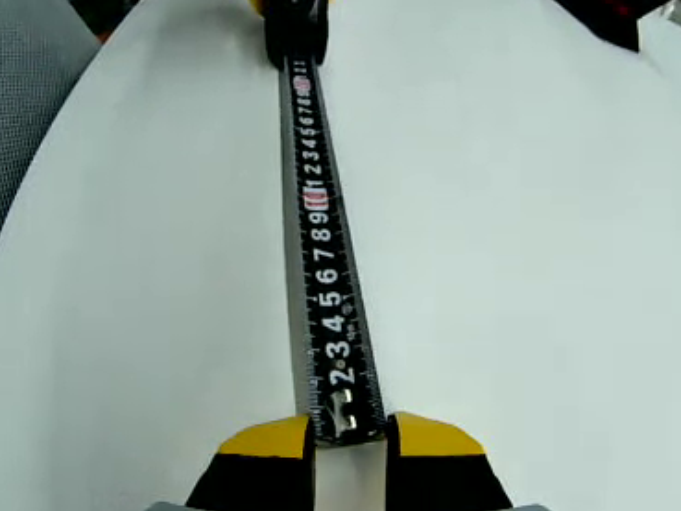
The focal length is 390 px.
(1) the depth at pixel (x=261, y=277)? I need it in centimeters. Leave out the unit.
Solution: 16.9
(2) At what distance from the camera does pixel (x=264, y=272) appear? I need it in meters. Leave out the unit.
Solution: 0.170
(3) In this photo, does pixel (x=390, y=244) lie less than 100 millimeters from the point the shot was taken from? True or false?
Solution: false
